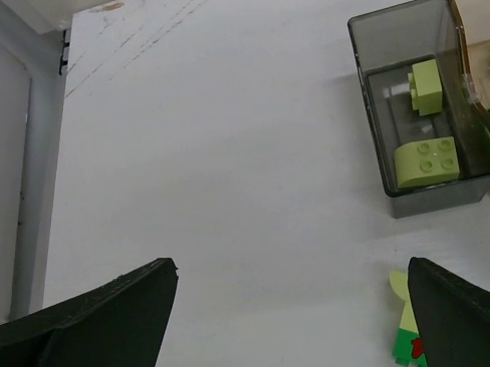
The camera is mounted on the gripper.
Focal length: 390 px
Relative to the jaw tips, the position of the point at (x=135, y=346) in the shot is lower.
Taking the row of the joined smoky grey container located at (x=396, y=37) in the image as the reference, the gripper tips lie below it.
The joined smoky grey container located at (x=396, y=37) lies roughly 27.2 cm from the fingertips.
